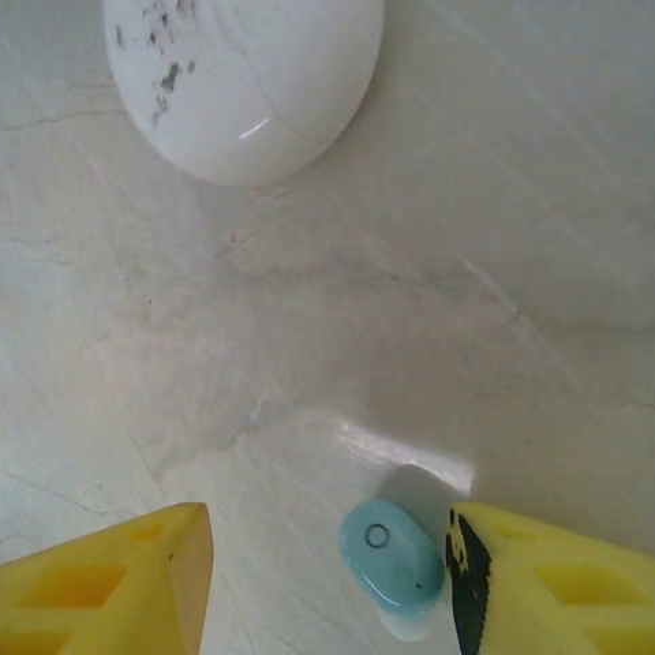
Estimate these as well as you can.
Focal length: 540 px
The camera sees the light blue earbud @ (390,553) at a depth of 0.100 metres.
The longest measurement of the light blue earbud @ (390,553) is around 0.028 metres.
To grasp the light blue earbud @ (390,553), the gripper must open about 0.016 metres.
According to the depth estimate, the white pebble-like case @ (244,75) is 0.074 metres from the camera.
